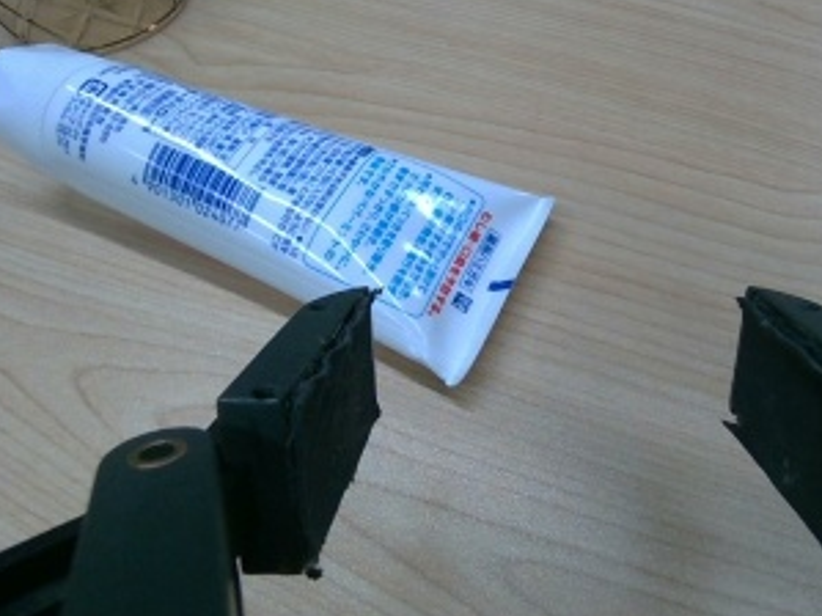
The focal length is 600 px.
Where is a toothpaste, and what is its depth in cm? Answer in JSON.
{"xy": [268, 188], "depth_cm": 14.7}
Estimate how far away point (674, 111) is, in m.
0.20
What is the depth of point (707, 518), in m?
0.13
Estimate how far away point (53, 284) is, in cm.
16.8
